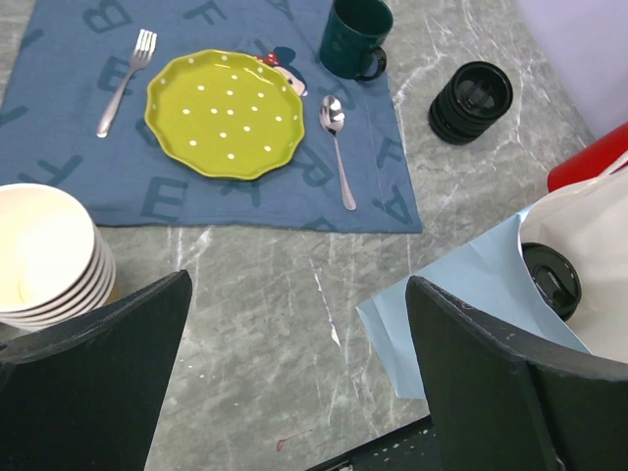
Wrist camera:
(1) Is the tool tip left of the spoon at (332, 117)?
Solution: yes
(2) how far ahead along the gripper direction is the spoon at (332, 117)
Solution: 38.2 cm.
